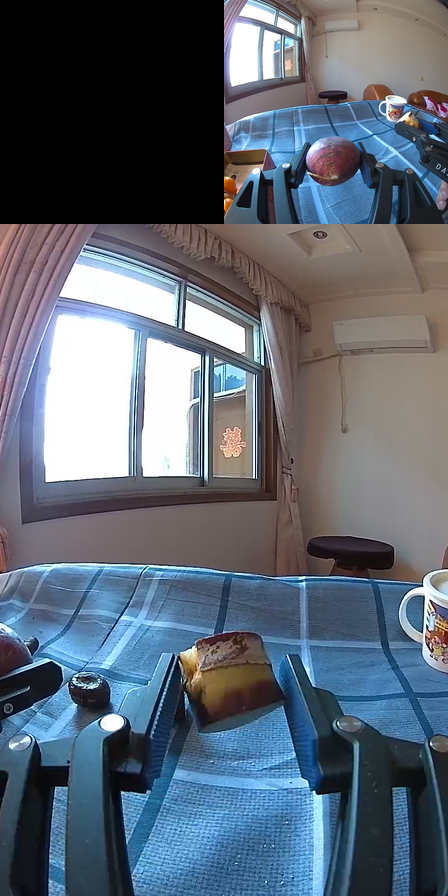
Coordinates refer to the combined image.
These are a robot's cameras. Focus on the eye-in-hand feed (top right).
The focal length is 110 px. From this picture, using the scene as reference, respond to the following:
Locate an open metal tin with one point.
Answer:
(244, 155)

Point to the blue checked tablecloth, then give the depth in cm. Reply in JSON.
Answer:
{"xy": [318, 120], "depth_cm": 37.6}

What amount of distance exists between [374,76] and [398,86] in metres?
0.647

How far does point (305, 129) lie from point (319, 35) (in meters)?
2.693

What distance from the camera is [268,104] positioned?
125.5 cm

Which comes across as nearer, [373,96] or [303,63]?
[373,96]

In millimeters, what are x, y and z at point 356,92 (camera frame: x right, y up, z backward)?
(494, 471, -2449)

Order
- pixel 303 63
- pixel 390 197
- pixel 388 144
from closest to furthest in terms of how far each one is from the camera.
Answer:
1. pixel 390 197
2. pixel 388 144
3. pixel 303 63

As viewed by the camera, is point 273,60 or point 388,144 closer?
point 388,144

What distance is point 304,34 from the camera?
1.736 meters

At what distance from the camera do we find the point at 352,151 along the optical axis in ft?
0.271

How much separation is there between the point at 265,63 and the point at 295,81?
2.511 feet

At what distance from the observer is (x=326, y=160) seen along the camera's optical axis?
0.235ft

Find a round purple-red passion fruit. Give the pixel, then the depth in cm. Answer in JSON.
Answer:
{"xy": [333, 163], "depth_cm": 7.1}

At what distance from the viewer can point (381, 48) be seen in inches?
77.79

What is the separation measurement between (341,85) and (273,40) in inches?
70.70

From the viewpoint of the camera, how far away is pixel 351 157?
7.8 cm

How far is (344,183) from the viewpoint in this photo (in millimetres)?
159

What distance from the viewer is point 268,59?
122.8 centimetres

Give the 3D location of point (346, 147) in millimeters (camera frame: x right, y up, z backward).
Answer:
(9, -29, -81)
